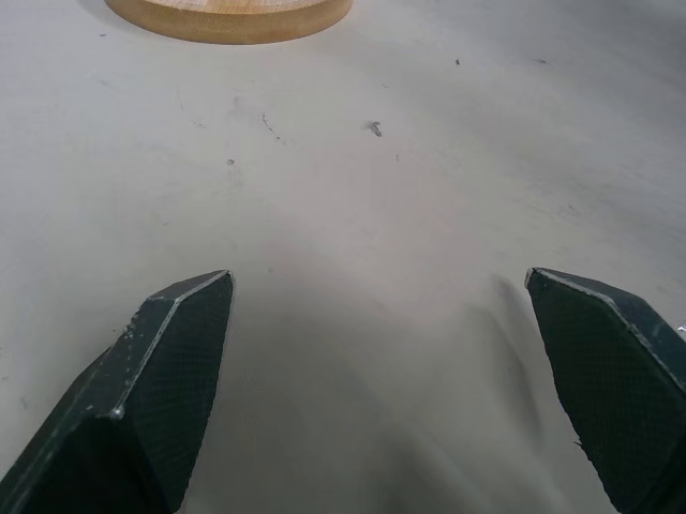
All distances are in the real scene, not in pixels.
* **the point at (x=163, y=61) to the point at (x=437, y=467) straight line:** 6.8 in
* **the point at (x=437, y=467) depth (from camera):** 3.5 in
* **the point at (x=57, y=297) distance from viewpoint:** 4.1 in
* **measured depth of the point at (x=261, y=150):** 5.5 in
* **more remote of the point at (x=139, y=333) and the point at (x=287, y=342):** the point at (x=287, y=342)
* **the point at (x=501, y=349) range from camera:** 4.1 in
